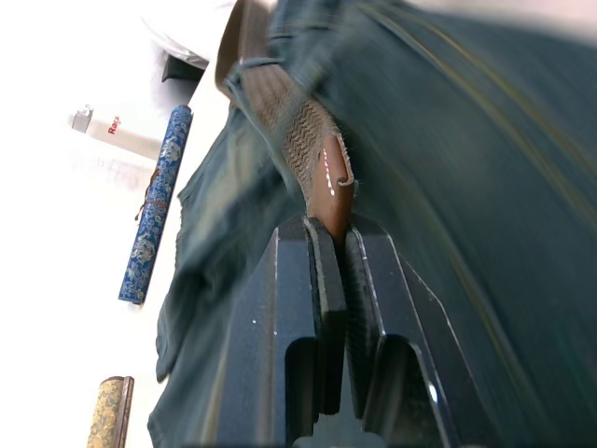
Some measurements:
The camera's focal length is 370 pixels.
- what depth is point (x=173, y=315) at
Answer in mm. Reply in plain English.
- Point (x=173, y=315) sits 349 mm from the camera.
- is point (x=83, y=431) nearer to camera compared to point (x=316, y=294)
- no
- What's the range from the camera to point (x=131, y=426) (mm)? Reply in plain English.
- The image puts point (x=131, y=426) at a depth of 462 mm.
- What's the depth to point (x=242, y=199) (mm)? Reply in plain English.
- From the lens, point (x=242, y=199) is about 290 mm away.
